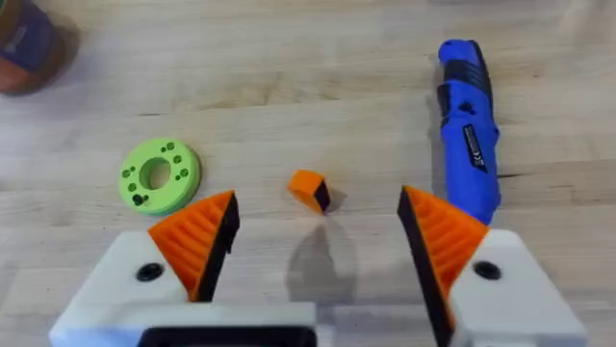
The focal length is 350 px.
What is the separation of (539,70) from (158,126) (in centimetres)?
45.6

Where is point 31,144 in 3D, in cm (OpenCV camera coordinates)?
(-35.8, -3.1, 44.7)

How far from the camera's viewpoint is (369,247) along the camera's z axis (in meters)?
0.365

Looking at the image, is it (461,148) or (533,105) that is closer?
(461,148)

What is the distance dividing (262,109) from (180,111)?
0.342ft

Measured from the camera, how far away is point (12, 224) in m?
0.415

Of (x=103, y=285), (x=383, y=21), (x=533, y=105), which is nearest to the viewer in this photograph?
(x=103, y=285)

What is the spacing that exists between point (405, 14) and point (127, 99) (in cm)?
37.1

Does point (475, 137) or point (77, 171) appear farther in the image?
point (77, 171)

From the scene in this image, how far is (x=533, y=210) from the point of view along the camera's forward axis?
35.8 centimetres

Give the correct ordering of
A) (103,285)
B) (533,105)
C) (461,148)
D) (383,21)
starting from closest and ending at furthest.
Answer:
(103,285)
(461,148)
(533,105)
(383,21)

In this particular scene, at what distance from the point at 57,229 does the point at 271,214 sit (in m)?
0.253

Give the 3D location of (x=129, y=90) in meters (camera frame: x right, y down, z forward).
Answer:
(-0.237, -0.102, 0.456)

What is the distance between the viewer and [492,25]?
426 mm

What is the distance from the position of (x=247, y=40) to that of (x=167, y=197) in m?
0.224

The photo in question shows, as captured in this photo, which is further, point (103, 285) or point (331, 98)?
point (331, 98)

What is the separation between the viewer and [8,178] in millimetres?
435

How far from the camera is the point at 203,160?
16.31 inches

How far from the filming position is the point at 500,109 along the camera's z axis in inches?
15.54

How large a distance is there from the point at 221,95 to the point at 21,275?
0.304 meters

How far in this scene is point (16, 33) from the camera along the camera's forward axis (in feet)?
1.352

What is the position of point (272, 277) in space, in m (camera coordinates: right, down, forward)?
(-0.041, 0.113, 0.366)

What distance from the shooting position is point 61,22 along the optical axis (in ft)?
1.658
